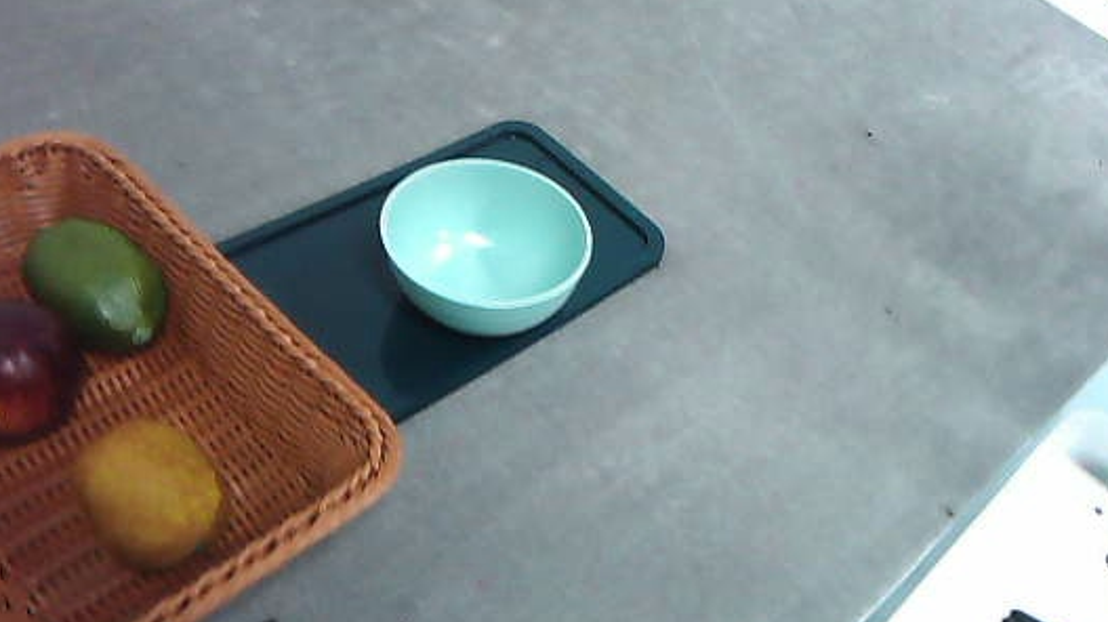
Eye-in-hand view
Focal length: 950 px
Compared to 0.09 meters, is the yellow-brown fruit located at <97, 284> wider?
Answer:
no
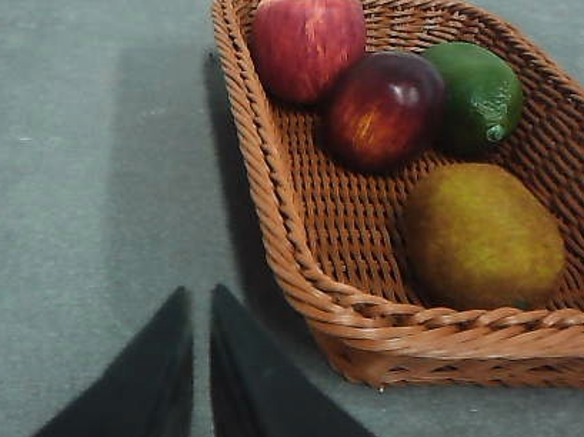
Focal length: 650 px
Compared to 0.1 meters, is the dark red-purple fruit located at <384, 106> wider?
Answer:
no
